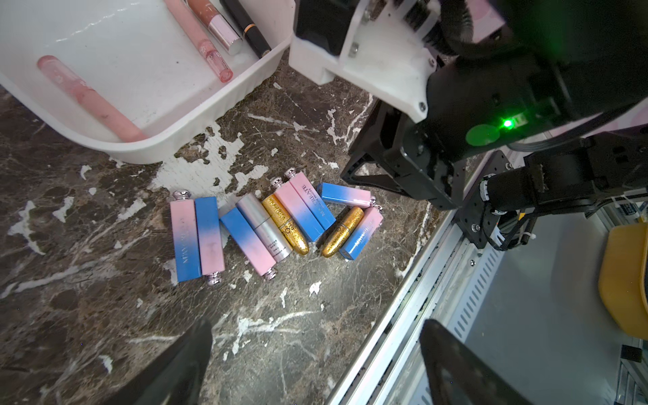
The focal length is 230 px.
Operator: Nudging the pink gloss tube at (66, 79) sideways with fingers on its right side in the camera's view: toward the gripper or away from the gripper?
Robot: away from the gripper
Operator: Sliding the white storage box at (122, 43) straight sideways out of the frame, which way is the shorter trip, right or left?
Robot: left
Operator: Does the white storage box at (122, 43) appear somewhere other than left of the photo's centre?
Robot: no
